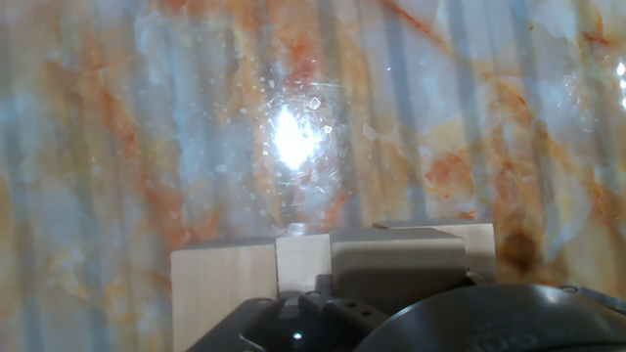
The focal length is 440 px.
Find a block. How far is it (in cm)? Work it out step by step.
Location: (225, 269)
Edge pixels: (172, 297), (276, 290)
Apparent size = √((276 - 172)² + (297 - 290)²) = 104 px
Actual size ≈ 5.8 cm
Depth = focal length × actual size / apparent size = 440 × 5.8 / 104 = 24.5 cm
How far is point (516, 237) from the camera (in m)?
0.308
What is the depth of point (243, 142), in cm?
30.9
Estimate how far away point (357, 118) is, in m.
0.310
